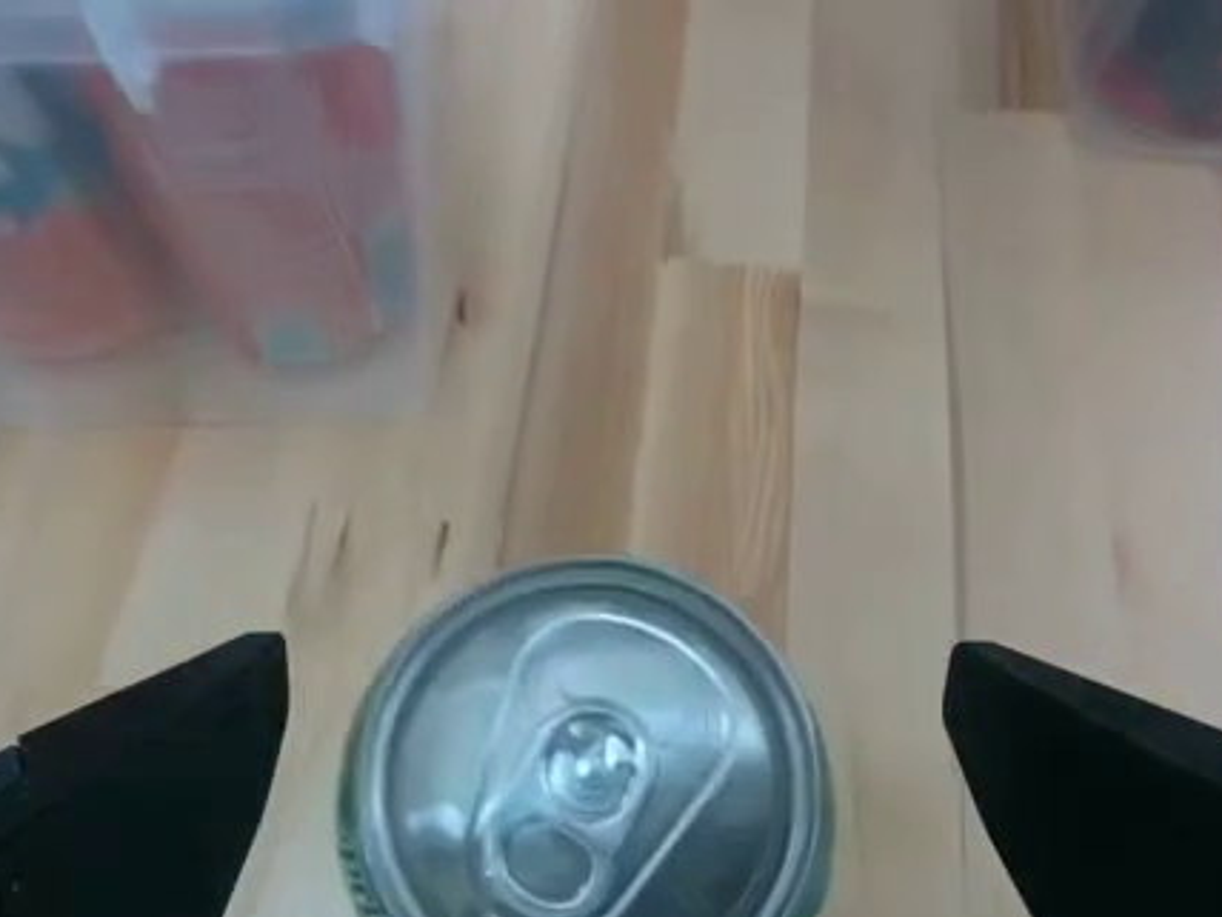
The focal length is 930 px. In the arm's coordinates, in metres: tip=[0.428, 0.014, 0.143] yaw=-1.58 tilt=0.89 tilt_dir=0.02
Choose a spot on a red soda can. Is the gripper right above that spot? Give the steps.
Red soda can: at (261, 155)
Where the gripper would land: (623, 697)
Error right in the picture ~ -0.068 m
Error up in the picture ~ 0.120 m
Picture right, in the arm's axes = (cos(yaw), sin(yaw)) = (cos(-1.58), sin(-1.58)) = (-0.009, -1.000)
Picture up, in the arm's axes = (-sin(yaw), cos(yaw)) = (1.000, -0.009)
Move = error right * picture right + error up * picture up = -0.068 * (-0.009, -1.000) + 0.120 * (1.000, -0.009) = (0.121, 0.067) m
Goal = tip + move = (0.428, 0.014) + (0.121, 0.067) = (0.549, 0.081) m
Distance to move = sqrt(0.121**2 + 0.067**2) = 0.138 m
Lined up (within 0.02 m)? 0.138 >= 0.02, so no
